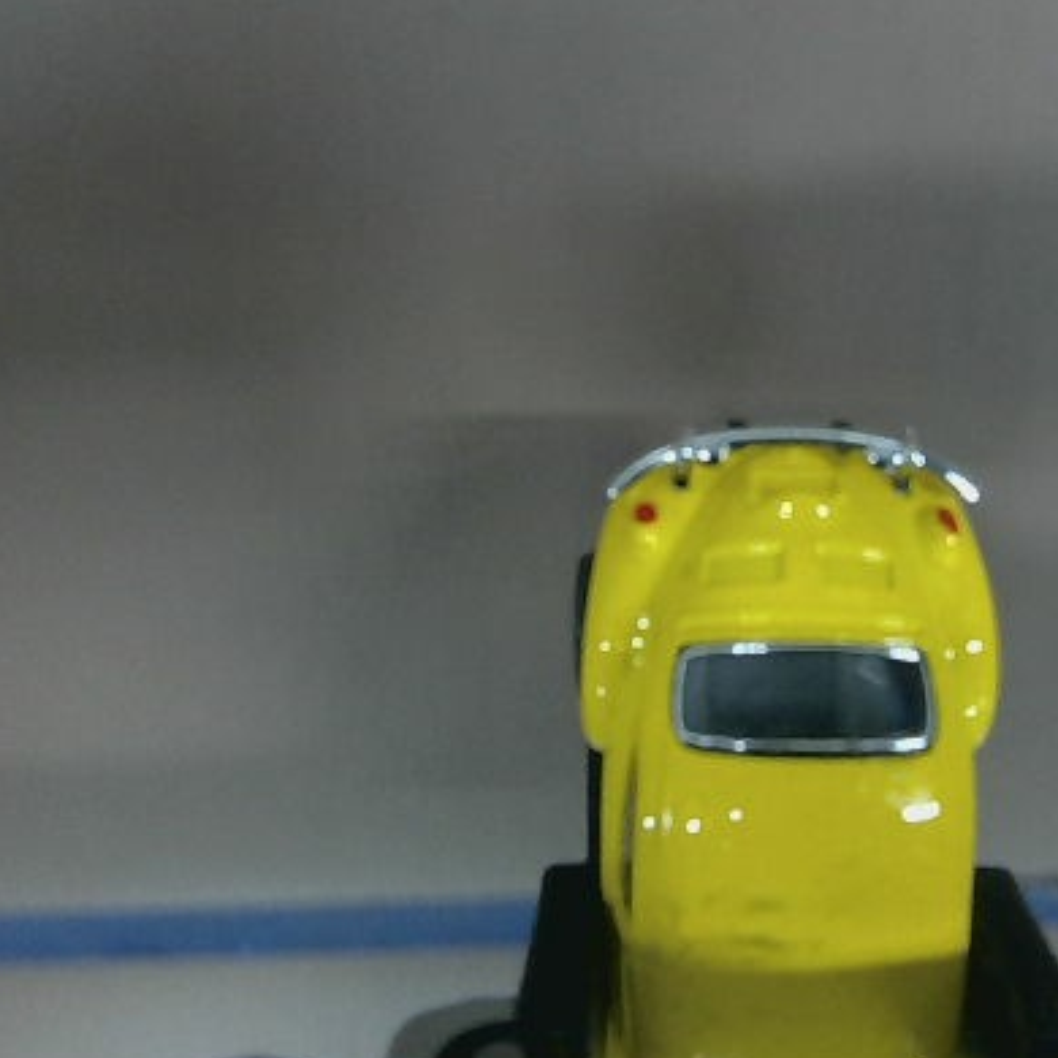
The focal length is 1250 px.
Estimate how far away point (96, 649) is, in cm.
18.2
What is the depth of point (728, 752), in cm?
13.1
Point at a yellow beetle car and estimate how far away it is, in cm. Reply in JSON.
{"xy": [790, 679], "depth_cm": 13.1}
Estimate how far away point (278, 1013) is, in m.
0.21
